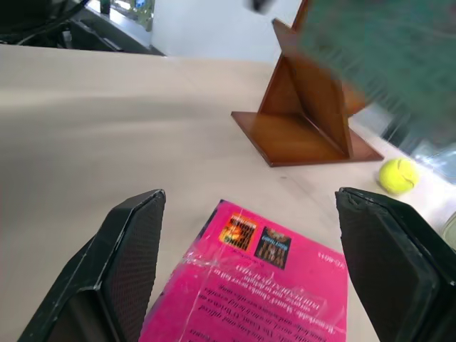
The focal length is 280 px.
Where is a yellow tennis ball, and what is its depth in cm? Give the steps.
Position in the image: (397, 175)
Opposite edges: (391, 160), (405, 192)
Span in pixels = sqrt((405 - 391)^2 + (192 - 160)^2) = 35 px
Physical span ≈ 5.7 cm
Depth = focal length * physical span / span in pixels = 280 * 5.7 / 35 = 45.6 cm
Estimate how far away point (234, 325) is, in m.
0.20
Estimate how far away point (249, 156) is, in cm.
42.3
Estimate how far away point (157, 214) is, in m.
0.10
